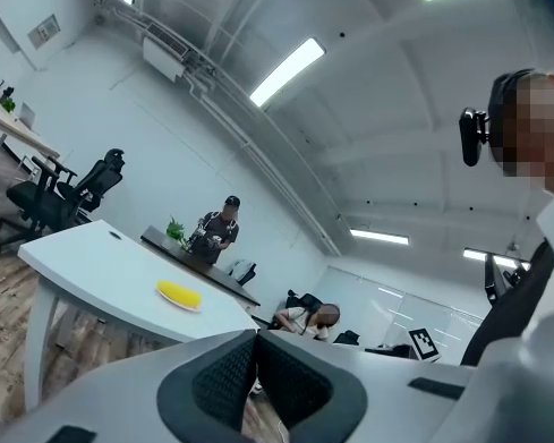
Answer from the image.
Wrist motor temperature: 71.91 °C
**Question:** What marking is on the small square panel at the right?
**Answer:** It has a black-and-white blocky pattern, like a fiducial marker.

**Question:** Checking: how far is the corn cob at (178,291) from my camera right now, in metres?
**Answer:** About 0.46 meters.

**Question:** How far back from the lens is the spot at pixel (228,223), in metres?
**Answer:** Its depth is about 2.00 meters.

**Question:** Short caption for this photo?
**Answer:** Tilted robot-camera view of a workspace

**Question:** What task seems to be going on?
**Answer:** A gripper seems to be working around a white table with a yellow object on it, though the exact task isn't clear.

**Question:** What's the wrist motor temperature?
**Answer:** The wrist motor temperature is 71.91 °C.

